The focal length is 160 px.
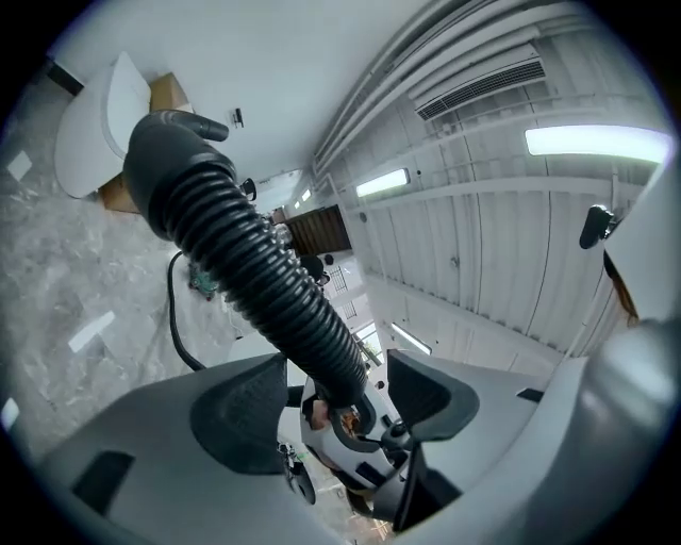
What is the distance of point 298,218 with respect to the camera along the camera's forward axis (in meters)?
4.83

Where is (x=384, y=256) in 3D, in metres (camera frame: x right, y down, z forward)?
(0.995, -0.420, 3.416)

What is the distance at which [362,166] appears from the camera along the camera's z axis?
264.6 centimetres

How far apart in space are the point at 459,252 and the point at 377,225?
5.669 feet

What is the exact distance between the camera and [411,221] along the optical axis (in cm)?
229.4

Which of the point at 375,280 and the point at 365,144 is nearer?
the point at 365,144

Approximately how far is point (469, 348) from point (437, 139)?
2.96 meters

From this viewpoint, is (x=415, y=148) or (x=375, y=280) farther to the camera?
(x=375, y=280)

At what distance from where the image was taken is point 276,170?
3.46 m

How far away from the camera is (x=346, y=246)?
4547 millimetres

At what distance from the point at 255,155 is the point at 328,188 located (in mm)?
2109

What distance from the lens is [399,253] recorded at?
9.549 ft

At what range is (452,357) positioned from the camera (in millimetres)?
2541

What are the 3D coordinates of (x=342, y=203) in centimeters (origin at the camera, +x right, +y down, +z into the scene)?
(7.3, -165.6, 354.0)

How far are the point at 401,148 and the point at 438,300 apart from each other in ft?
7.70

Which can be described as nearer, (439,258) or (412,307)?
(439,258)

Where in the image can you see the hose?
[250,267]

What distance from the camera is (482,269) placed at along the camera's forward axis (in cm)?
153.6
